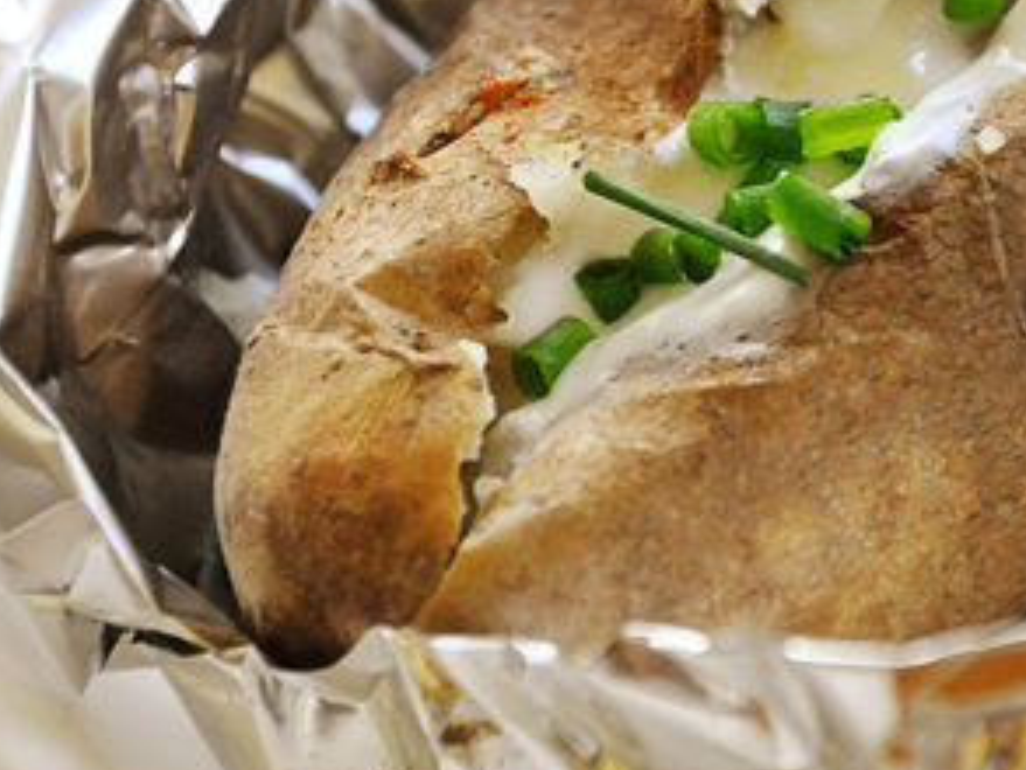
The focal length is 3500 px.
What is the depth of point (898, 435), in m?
0.302
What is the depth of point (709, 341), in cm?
30.1
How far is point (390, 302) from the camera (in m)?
0.308
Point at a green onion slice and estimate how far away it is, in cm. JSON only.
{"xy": [695, 225], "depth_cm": 30.0}
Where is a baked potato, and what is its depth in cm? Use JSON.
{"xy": [754, 376], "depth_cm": 29.8}
